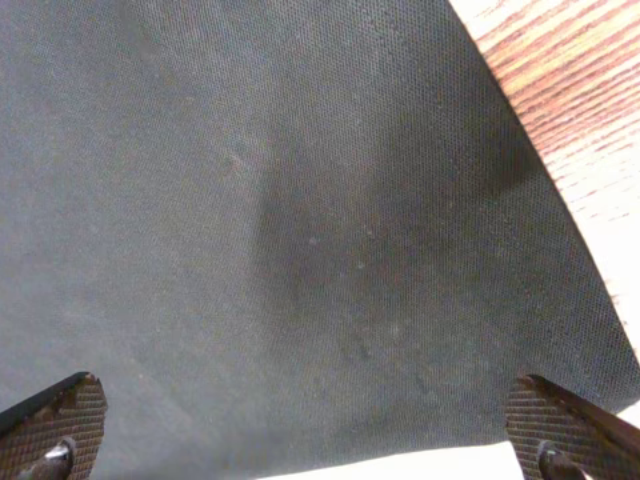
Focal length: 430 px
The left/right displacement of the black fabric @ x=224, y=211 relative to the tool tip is 1.2 in to the left.
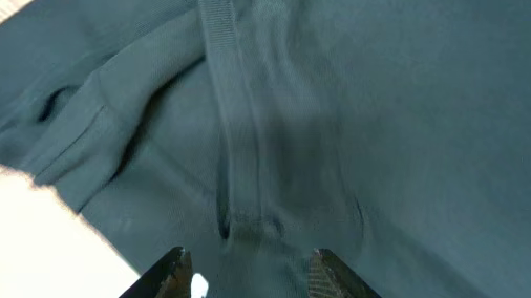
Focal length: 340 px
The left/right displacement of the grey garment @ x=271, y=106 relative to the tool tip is 0.4 in to the right.
